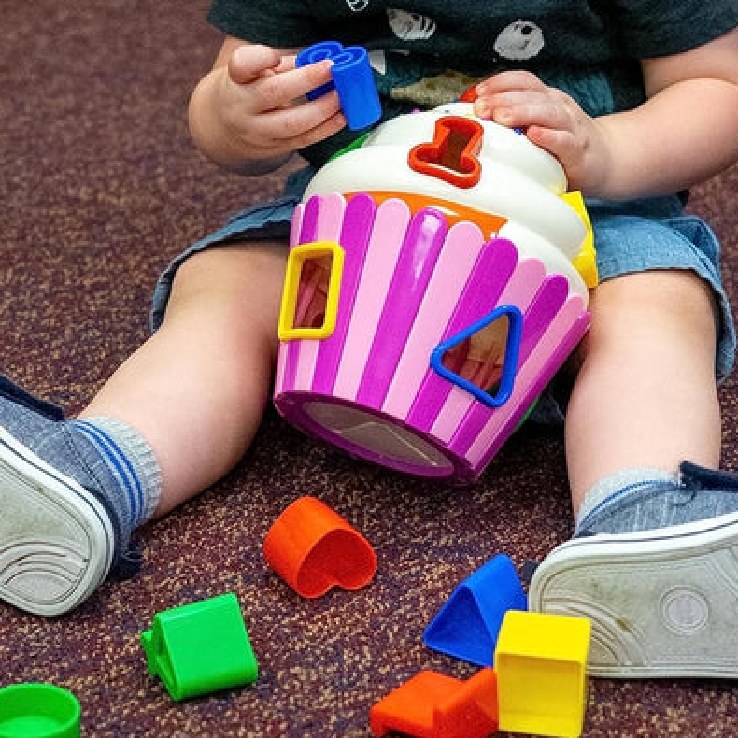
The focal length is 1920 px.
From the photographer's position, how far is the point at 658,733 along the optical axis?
72cm

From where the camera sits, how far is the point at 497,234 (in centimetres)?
82

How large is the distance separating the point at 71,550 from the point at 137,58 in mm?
938

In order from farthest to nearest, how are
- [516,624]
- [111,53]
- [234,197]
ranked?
[111,53] > [234,197] > [516,624]

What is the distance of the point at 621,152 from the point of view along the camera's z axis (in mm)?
911

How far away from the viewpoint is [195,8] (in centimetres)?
181

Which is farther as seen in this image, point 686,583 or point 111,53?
point 111,53

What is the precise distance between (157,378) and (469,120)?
18 centimetres

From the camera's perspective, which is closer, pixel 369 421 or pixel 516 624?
pixel 516 624

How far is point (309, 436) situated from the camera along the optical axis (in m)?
0.95

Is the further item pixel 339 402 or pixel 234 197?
pixel 234 197

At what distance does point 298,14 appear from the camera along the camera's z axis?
0.99 metres

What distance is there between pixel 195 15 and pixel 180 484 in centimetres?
100

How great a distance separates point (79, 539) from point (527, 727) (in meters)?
0.20

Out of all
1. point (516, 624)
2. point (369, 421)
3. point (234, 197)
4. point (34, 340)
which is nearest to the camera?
point (516, 624)

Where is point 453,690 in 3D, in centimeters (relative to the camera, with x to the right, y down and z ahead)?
(3, 12, 71)

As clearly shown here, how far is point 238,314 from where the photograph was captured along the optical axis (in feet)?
3.00

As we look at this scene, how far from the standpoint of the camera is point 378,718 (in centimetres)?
71

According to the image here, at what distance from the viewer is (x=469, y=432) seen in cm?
83

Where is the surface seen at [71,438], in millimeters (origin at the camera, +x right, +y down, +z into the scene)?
(-126, 29, 809)

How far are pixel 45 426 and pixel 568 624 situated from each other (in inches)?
9.4

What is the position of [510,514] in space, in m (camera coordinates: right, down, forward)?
(0.07, 0.07, 0.88)

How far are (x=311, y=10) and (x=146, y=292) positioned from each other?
9.1 inches
